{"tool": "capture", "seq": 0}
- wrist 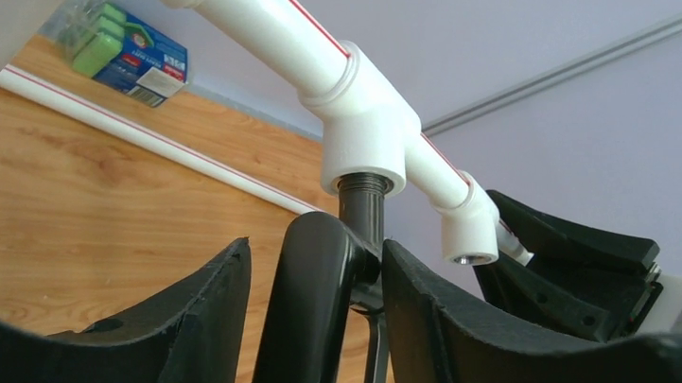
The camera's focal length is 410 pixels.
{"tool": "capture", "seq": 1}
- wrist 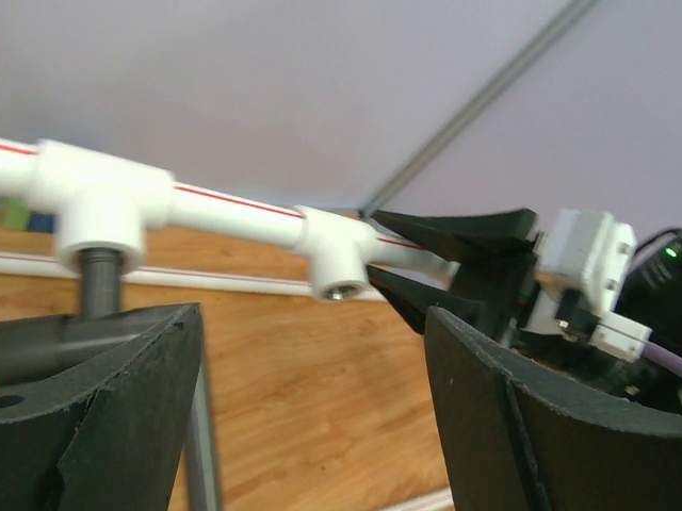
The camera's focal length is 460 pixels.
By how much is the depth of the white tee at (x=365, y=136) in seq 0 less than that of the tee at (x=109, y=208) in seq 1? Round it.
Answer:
4 cm
